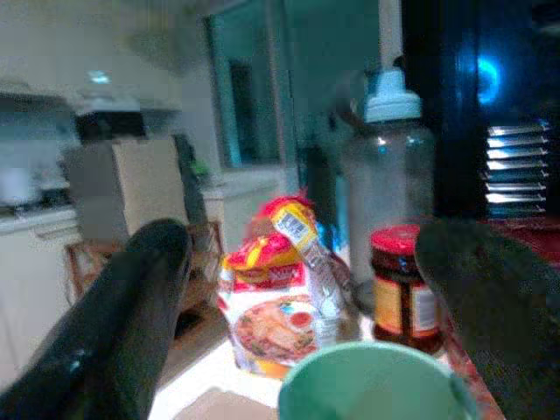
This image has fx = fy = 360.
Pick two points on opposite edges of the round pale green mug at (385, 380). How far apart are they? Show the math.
True size ≈ 8.2 cm
Endpoints: (285, 380), (461, 380)
Size in pixels = 461 − 285 = 176 px
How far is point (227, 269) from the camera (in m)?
0.31
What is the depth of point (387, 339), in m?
0.30
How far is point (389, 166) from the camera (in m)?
0.34
